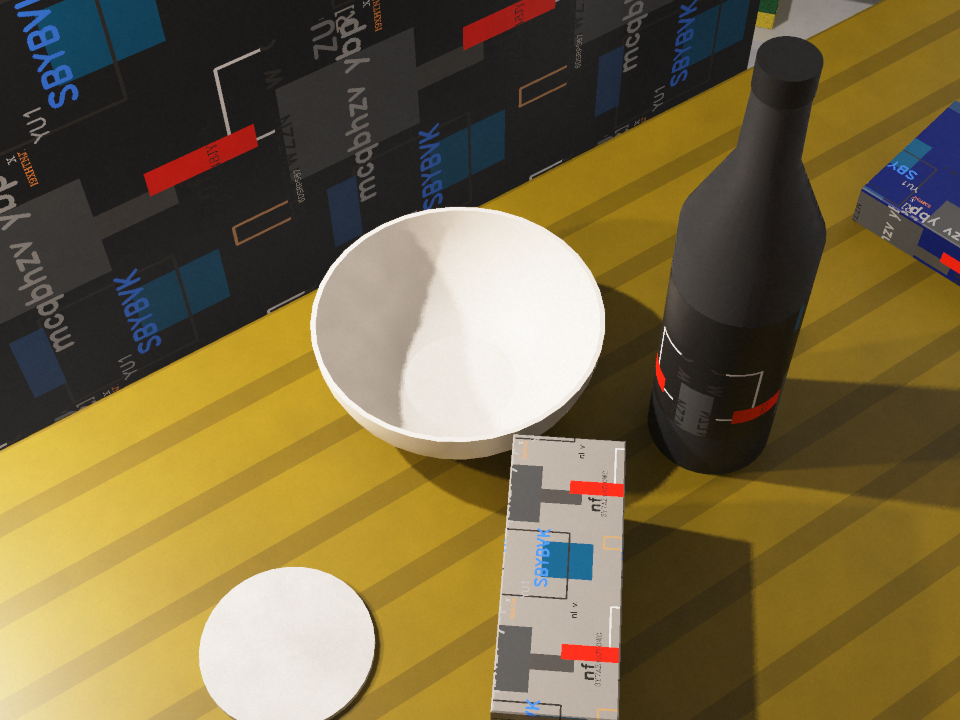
line length the coaster at <287, 647> to the bowl at <457, 331>: 0.239 meters
depth at the coaster at <287, 647>: 0.783 meters
closer to viewer the bottle at <741, 277> vs the bowl at <457, 331>: The bottle
the point at <543, 606> depth estimate: 0.706 meters
